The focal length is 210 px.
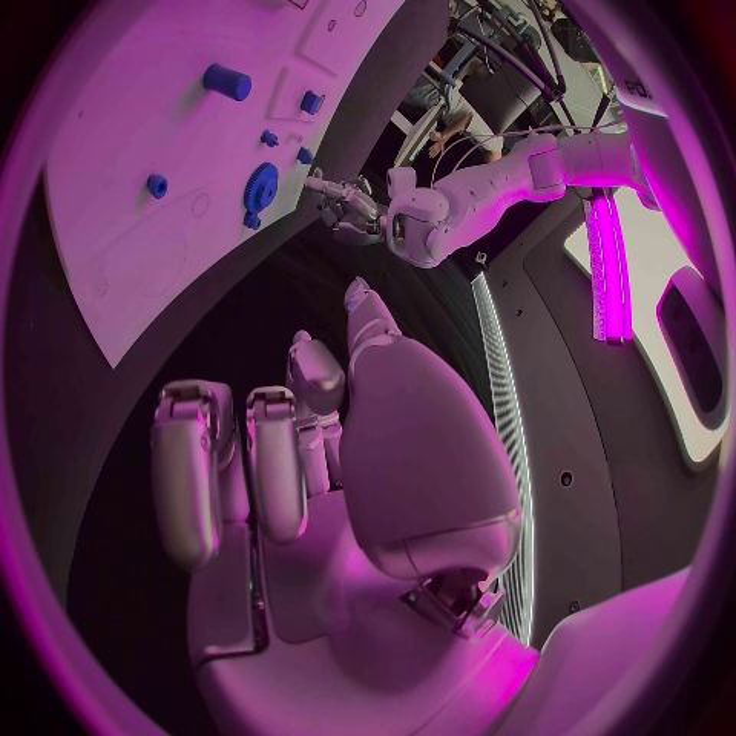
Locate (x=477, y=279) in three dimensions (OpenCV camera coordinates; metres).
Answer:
(1.621, -0.993, 2.536)

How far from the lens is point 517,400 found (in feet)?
4.442

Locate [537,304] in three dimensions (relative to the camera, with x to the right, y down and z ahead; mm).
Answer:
(1646, -479, 1491)

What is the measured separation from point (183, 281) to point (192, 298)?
6.0 cm

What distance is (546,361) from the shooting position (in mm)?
1237

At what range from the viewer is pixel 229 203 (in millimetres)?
194

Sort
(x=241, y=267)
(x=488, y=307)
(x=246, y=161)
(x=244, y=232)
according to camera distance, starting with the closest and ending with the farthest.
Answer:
(x=246, y=161), (x=244, y=232), (x=241, y=267), (x=488, y=307)

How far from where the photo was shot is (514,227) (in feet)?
6.614

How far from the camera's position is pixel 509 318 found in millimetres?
1761

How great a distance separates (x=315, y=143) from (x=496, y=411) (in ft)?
5.766

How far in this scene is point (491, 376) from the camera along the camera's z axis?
5.529ft

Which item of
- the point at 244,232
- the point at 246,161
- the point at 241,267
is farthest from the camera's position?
the point at 241,267

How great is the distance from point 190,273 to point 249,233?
0.119m

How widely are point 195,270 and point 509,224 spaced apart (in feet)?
10.266

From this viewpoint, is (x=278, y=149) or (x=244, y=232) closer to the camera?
(x=278, y=149)

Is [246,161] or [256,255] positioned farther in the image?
[256,255]

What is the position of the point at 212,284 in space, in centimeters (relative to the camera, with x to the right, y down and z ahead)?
(-24.6, -11.0, 27.7)

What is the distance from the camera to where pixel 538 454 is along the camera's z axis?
1.026 m

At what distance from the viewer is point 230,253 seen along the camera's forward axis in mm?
281

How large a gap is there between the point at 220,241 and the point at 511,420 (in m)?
1.758

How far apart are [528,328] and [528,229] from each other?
52.88 inches

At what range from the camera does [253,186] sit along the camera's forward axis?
0.202 meters
